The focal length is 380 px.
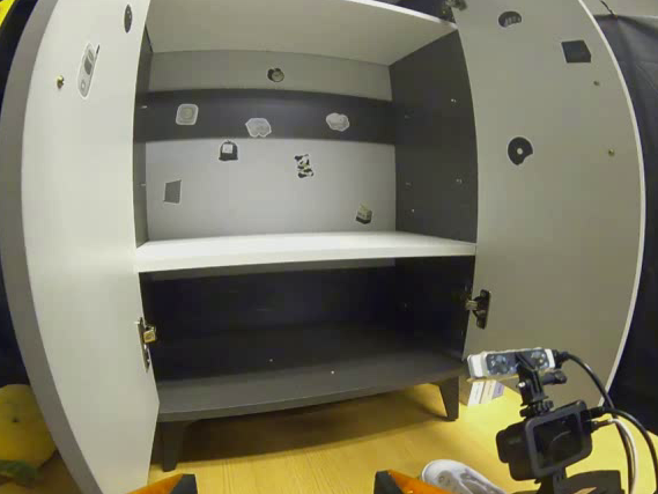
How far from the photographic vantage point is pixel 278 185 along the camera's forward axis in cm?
68.4

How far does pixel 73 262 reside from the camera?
172mm

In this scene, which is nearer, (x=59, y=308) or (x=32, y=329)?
(x=32, y=329)

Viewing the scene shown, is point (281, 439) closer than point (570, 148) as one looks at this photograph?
No

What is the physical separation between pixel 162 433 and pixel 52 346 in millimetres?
347

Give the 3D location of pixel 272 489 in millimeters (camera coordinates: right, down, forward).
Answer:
(-62, 337, 360)

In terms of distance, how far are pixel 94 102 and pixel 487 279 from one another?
50.2 cm

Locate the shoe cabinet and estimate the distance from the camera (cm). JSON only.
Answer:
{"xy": [285, 256], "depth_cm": 41.3}

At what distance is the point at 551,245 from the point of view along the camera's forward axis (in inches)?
14.96

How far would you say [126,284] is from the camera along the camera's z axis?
0.302m

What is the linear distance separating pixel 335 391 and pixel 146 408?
0.232 m

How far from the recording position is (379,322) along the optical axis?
0.691 metres

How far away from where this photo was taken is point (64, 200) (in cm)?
16.2

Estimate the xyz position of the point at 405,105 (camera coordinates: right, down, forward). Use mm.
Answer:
(158, -325, 687)

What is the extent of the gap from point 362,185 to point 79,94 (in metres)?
0.614

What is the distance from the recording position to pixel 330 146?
0.714 meters

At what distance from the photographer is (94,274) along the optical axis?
0.210 m

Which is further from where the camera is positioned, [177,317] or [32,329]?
[177,317]
